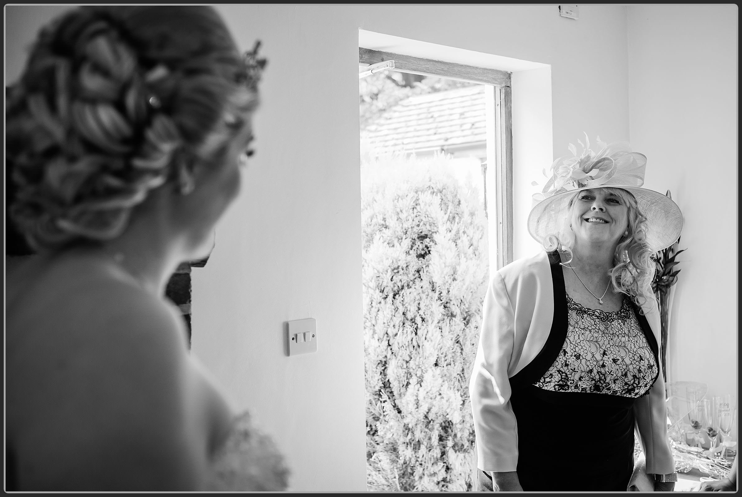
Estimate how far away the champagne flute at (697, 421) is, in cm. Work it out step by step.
Opposite edges: (695, 400), (698, 446)
Actual size ~ 16.9 cm
Size in pixels = sqrt((698 - 695)**2 + (446 - 400)**2) = 46 px
Focal length ~ 580 px
Depth = focal length * actual size / size in pixels = 580 * 16.9 / 46 = 213.1 cm
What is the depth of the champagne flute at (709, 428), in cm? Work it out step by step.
Opposite edges: (709, 398), (713, 451)
Actual size ~ 19.0 cm
Size in pixels = sqrt((713 - 709)**2 + (451 - 398)**2) = 53 px
Depth = focal length * actual size / size in pixels = 580 * 19.0 / 53 = 207.9 cm
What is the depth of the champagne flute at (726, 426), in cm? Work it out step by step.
Opposite edges: (720, 396), (726, 458)
Actual size ~ 22.0 cm
Size in pixels = sqrt((726 - 720)**2 + (458 - 396)**2) = 62 px
Depth = focal length * actual size / size in pixels = 580 * 22.0 / 62 = 205.8 cm
